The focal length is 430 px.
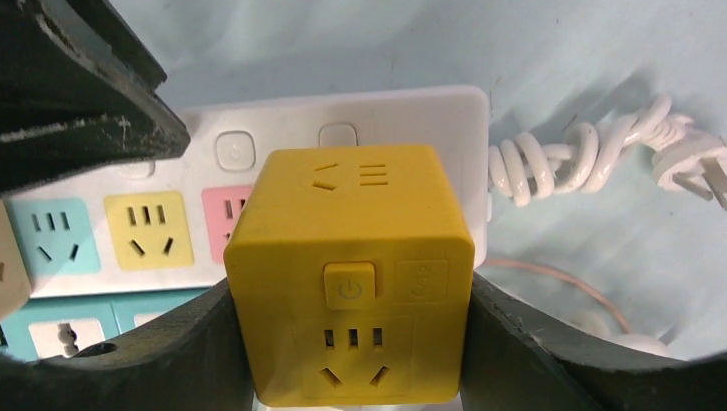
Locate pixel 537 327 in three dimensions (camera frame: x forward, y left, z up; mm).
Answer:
(86, -35, -25)

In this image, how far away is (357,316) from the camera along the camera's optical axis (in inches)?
4.16

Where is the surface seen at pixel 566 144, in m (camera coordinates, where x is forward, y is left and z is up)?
(0.198, -0.093, 0.028)

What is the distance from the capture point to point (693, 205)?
0.21 m

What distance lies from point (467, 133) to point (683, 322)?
171 millimetres

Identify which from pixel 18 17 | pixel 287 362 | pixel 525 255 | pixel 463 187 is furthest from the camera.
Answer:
pixel 525 255

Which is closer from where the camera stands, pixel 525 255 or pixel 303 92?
pixel 303 92

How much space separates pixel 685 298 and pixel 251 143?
0.23 m

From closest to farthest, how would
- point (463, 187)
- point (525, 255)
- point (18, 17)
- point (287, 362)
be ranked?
point (18, 17), point (287, 362), point (463, 187), point (525, 255)

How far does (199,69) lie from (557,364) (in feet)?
0.61

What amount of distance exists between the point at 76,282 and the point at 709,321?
31.8 centimetres

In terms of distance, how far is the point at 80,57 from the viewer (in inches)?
3.99

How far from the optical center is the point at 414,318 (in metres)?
0.11

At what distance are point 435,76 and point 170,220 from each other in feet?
0.43

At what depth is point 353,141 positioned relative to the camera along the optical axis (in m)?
0.17

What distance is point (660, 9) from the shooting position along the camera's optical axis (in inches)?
7.54

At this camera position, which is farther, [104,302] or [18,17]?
[104,302]

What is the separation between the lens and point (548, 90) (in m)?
0.20

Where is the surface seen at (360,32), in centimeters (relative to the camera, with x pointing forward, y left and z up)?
(19.1, 0.1, 7.6)

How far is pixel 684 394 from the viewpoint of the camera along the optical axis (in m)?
0.04

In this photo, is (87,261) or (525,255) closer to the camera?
(87,261)

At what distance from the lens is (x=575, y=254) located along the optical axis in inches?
8.65

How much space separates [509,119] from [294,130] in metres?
0.10
